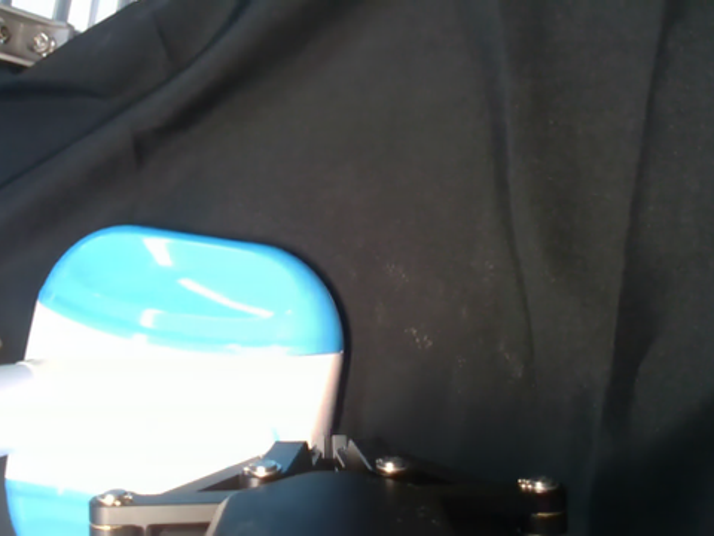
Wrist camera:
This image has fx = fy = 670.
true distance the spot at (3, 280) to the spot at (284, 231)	0.158 m
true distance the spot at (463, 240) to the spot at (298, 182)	0.082 m
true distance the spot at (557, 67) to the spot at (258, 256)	0.154 m
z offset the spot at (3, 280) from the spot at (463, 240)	0.055 m
